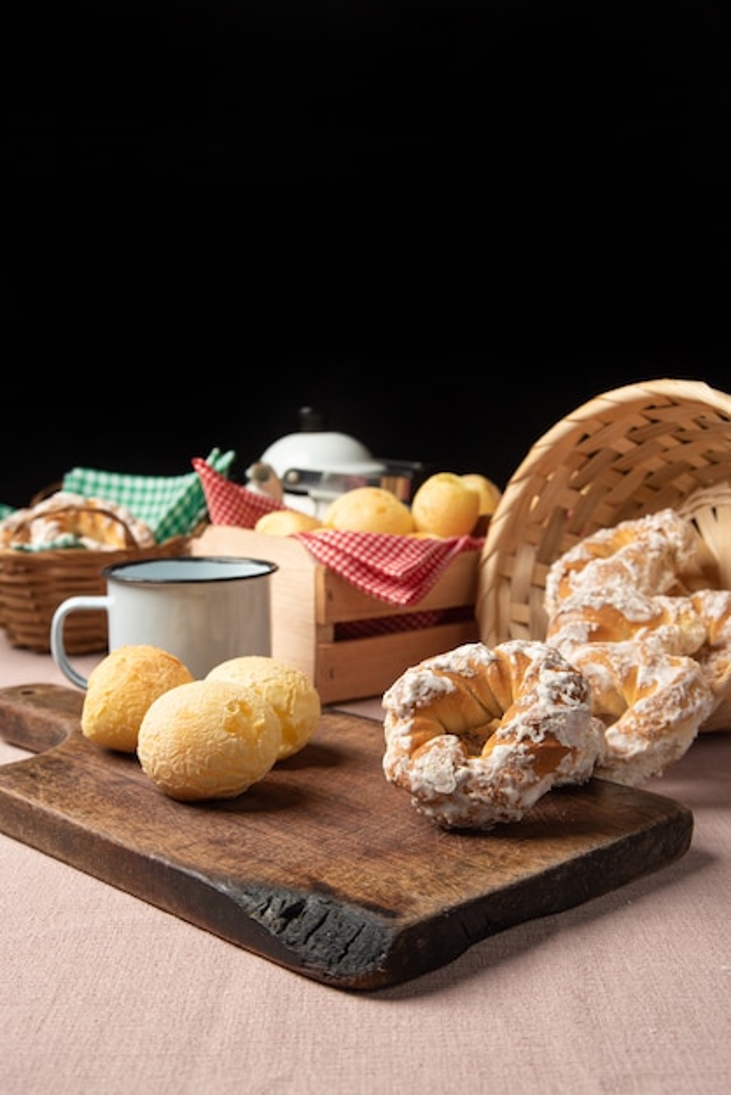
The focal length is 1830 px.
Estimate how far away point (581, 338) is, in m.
1.424
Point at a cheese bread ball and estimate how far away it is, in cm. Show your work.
Location: (208, 740)
Endpoints: (137, 753), (278, 728)
Apparent size = √((278 − 137)² + (753 − 728)²) = 143 px
Actual size ≈ 6.4 cm
Distance from the camera = focal length × actual size ÷ apparent size = 1830 × 6.4 ÷ 143 = 81.9 cm
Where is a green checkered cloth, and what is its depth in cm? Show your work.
Location: (151, 495)
Endpoints: (63, 488), (205, 499)
Apparent size = √((205 − 63)² + (499 − 488)²) = 142 px
Actual size ≈ 10.1 cm
Distance from the camera = focal length × actual size ÷ apparent size = 1830 × 10.1 ÷ 142 = 130.2 cm
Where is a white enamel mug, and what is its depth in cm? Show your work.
Location: (179, 609)
Endpoints: (51, 621), (270, 600)
Apparent size = √((270 − 51)² + (621 − 600)²) = 220 px
Actual size ≈ 11.6 cm
Distance from the camera = focal length × actual size ÷ apparent size = 1830 × 11.6 ÷ 220 = 96.5 cm
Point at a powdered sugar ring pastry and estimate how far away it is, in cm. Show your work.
Location: (488, 732)
Endpoints: (383, 760), (590, 705)
Apparent size = √((590 − 383)² + (760 − 705)²) = 214 px
Actual size ≈ 9.4 cm
Distance from the camera = focal length × actual size ÷ apparent size = 1830 × 9.4 ÷ 214 = 80.4 cm
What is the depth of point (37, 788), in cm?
84.7
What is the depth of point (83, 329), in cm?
173.3
